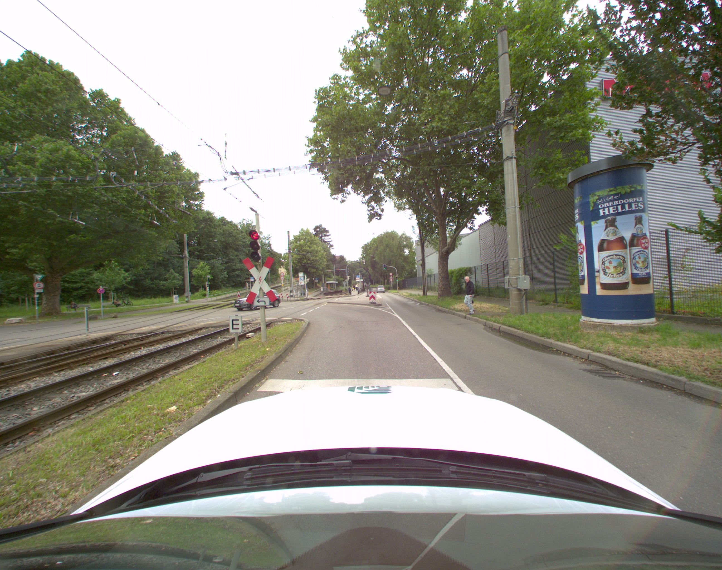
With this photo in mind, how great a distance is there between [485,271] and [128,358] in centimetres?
2114

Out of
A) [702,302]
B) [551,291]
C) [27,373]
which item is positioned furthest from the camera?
[551,291]

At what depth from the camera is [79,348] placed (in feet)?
31.3

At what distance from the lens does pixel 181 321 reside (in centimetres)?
1639

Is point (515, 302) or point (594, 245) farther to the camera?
point (515, 302)

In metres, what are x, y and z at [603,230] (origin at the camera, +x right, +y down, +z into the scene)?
(5.76, -1.27, 6.55)

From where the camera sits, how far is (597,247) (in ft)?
21.9

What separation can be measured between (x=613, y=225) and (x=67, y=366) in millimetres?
13840

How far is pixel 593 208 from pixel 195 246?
3015 inches

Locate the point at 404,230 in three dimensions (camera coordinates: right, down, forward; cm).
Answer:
(1080, -1470, 7515)

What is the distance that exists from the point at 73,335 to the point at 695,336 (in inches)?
830

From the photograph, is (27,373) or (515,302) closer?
(27,373)

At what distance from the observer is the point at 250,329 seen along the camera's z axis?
11744mm

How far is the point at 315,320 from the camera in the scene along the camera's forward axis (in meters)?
12.3

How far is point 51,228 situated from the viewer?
22375 mm

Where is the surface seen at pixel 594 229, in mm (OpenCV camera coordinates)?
(5684, -1330, 6730)

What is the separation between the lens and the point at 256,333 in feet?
34.1

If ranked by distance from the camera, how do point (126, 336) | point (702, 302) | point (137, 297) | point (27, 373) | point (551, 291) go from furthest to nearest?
point (137, 297)
point (551, 291)
point (126, 336)
point (702, 302)
point (27, 373)

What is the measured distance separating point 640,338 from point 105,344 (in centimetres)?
1677

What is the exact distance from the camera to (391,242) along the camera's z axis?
68286 millimetres

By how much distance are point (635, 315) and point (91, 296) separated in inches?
2526

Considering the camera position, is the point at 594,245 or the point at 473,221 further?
the point at 473,221

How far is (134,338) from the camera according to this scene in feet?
34.5
